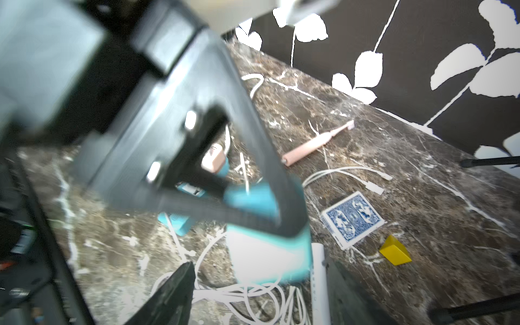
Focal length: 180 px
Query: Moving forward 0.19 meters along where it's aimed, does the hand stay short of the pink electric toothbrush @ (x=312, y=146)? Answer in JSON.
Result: {"value": true}
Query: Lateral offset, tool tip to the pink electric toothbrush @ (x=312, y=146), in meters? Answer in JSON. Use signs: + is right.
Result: {"right_m": 0.120}
